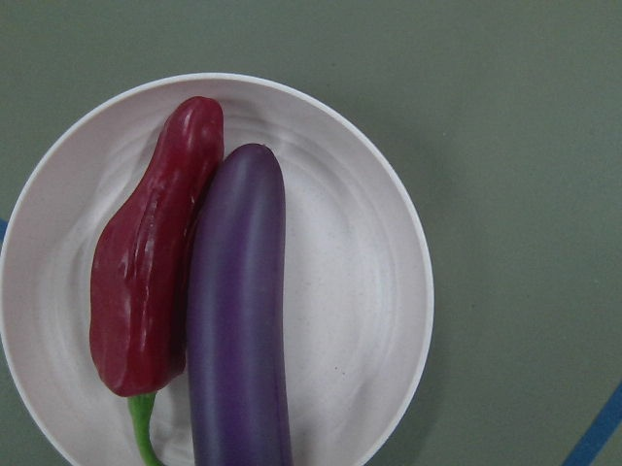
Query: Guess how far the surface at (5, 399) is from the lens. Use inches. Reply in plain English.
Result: Maybe 9.5 inches.
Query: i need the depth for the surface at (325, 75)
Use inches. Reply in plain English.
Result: Estimated at 8.9 inches.
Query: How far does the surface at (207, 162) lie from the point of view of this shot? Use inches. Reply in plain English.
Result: Estimated at 8.0 inches.
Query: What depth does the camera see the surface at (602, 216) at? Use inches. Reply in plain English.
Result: Depth: 8.3 inches.
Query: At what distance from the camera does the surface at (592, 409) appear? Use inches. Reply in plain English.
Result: Close to 8.3 inches.
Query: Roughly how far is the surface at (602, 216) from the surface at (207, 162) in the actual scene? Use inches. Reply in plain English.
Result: They're about 7.3 inches apart.
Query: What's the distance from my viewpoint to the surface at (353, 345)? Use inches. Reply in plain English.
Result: 8.5 inches from the camera.
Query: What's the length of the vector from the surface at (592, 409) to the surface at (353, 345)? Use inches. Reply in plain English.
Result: ~4.5 inches
